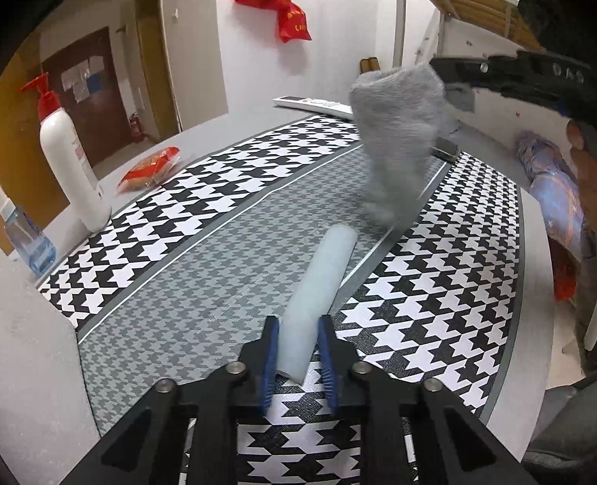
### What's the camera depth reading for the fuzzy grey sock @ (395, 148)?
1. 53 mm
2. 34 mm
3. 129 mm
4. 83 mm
3.

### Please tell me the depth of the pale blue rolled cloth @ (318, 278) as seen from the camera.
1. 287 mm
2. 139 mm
2.

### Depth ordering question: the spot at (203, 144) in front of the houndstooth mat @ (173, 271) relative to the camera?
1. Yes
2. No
2.

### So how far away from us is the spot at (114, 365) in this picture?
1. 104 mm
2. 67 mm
1.

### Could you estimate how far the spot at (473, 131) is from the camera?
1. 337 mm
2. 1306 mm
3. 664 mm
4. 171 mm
2.

